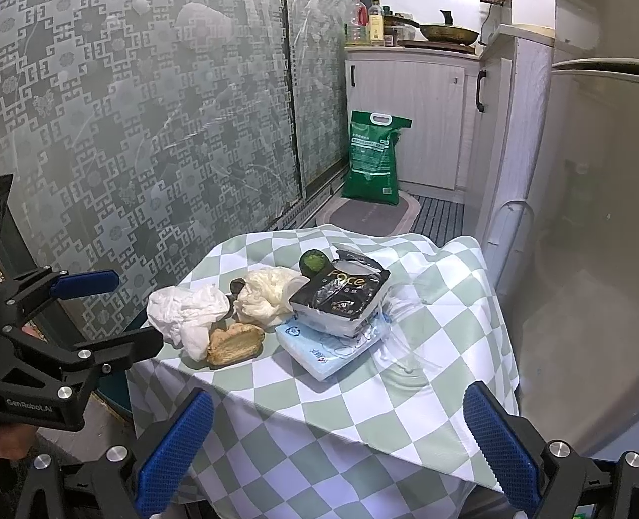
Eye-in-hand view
Operator: What distance separates the point at <325, 91> from the camera?
Robot: 1.225 metres.
Operator: Need to know the nearer one: the point at <345, 295> or the point at <375, 420>.
Robot: The point at <375, 420>.
Operator: The point at <518, 199> or the point at <334, 218>, farther from camera?
Robot: The point at <334, 218>.
Operator: Can you tell me whether the point at <158, 79> or the point at <142, 340> is closer to the camera?
Robot: The point at <142, 340>.
